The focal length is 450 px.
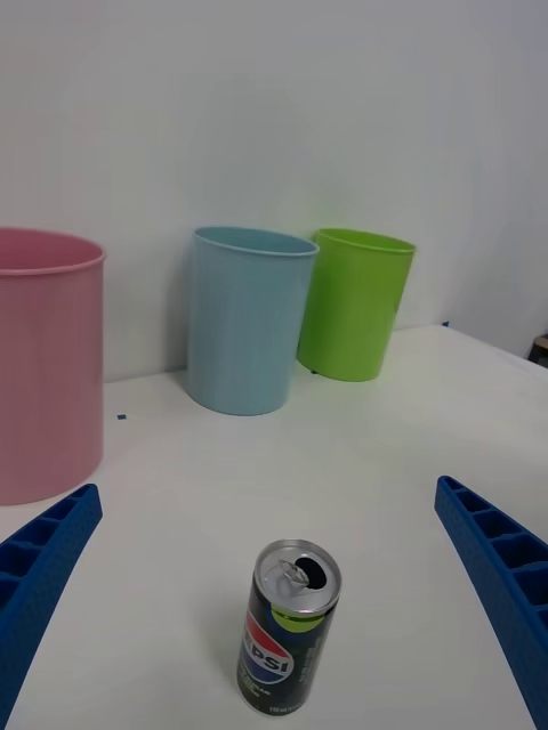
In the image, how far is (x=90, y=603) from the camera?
338 mm

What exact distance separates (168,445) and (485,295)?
0.994 m

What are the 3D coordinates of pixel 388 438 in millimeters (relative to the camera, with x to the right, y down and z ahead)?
(158, 97, 610)

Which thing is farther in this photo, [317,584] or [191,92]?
[191,92]

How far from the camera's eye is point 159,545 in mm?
396

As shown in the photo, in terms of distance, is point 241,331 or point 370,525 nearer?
point 370,525

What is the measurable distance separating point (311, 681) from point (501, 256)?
1139mm

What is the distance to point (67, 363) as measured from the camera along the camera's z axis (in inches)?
15.37

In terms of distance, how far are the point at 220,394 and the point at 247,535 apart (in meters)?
0.227

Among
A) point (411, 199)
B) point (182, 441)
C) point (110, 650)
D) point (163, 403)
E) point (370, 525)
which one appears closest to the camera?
point (110, 650)

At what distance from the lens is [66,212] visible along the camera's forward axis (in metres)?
0.516

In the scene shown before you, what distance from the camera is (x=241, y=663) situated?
288 millimetres

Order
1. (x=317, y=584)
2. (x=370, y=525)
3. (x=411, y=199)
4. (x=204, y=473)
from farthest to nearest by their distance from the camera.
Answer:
(x=411, y=199), (x=204, y=473), (x=370, y=525), (x=317, y=584)

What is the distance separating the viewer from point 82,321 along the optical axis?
0.388 metres

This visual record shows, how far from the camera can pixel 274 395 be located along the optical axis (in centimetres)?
62.3

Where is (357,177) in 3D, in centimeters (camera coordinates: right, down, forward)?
(14.3, -31.8, 74.6)

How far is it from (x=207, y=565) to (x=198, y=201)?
45.3 centimetres

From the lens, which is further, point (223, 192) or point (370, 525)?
point (223, 192)

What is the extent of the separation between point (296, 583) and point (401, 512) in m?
0.246

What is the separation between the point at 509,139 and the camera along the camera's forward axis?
0.933 meters

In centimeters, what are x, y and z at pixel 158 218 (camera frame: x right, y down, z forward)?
(-14.9, -19.4, 58.2)

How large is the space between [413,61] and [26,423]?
759mm

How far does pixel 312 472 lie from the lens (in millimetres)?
520
